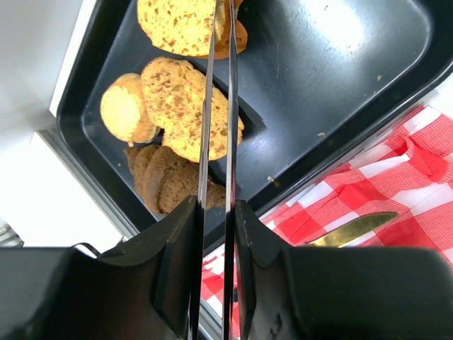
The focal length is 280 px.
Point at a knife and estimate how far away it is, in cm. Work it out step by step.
Location: (354, 229)
Edges: (348, 222), (356, 239)
Size in the image = sqrt((356 - 348)^2 + (239 - 222)^2) = 19 px
True size: about 1.6 cm
Distance = focal length * true size / size in the image = 280 * 1.6 / 19 = 23.6 cm
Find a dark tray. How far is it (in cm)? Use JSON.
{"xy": [330, 71], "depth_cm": 19.9}
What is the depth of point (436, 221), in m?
0.19
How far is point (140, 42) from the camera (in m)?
0.27
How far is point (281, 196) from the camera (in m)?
0.23
